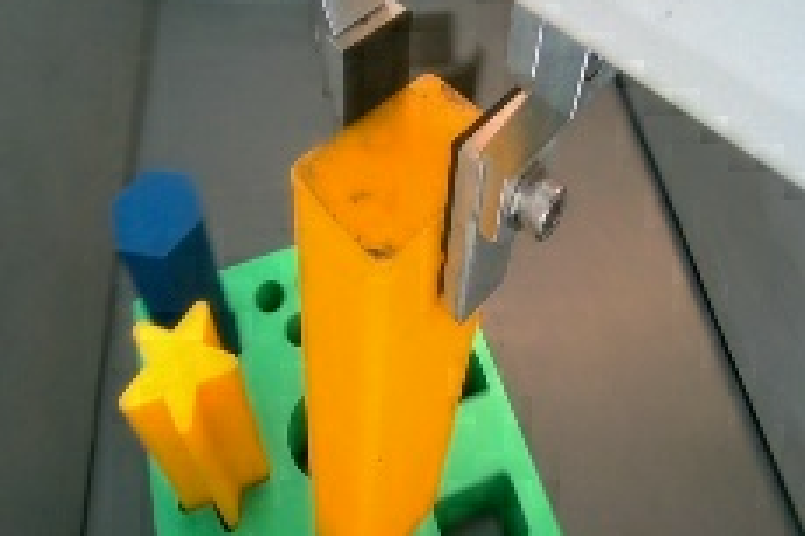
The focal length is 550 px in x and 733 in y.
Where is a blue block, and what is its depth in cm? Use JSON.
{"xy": [155, 218], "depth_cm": 29.2}
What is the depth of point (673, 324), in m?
0.450
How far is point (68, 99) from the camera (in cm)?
47.5
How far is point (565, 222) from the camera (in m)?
0.493
